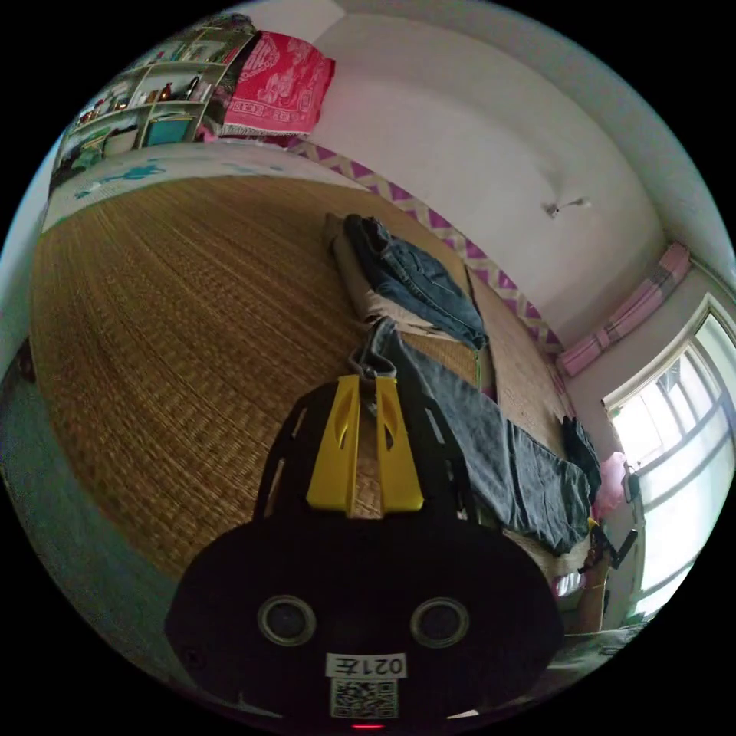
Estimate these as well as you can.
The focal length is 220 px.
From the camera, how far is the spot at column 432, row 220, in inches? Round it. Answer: The depth is 55 in.
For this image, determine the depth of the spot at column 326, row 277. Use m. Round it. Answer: The camera is 0.33 m from the spot at column 326, row 277.
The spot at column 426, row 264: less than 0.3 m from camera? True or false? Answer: False
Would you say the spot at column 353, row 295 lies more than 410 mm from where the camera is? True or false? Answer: False
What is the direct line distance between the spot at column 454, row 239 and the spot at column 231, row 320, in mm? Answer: They're about 1819 mm apart.
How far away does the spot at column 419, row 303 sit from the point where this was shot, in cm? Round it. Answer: That's 37 cm.
